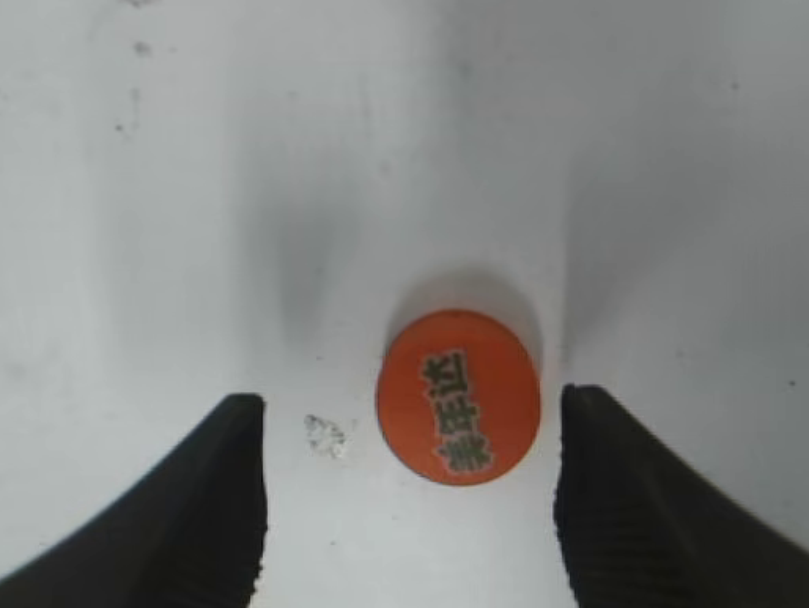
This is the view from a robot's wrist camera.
Question: Does the width of the orange cap exceed 1 centimeter? Answer yes or no.
Answer: Yes.

